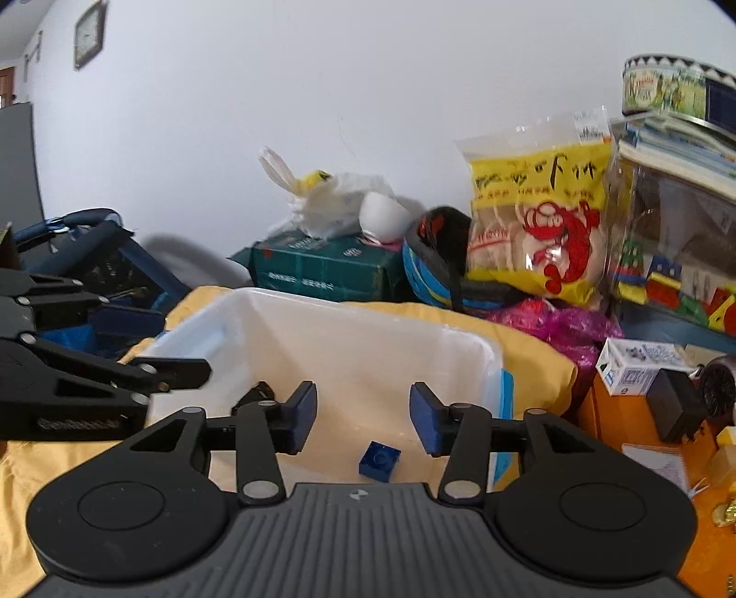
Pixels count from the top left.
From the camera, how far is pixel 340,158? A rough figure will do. Roughly 66 centimeters.
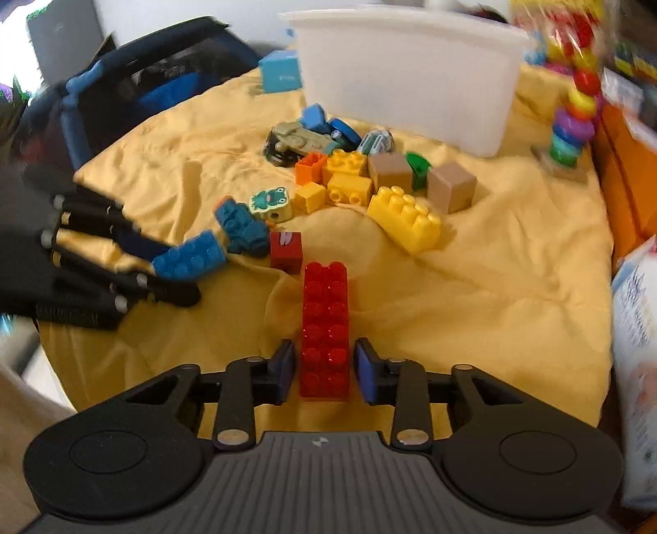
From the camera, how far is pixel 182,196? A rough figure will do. Roughly 25 centimeters.
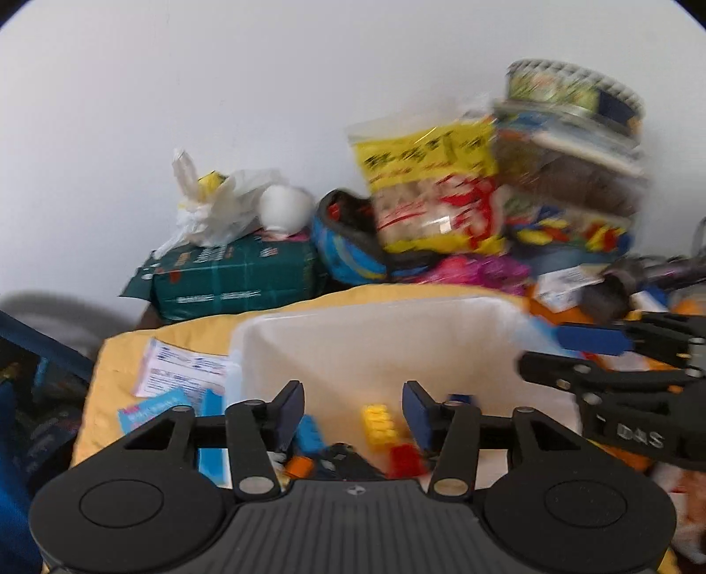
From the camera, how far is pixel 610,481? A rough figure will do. Roughly 5 centimeters.
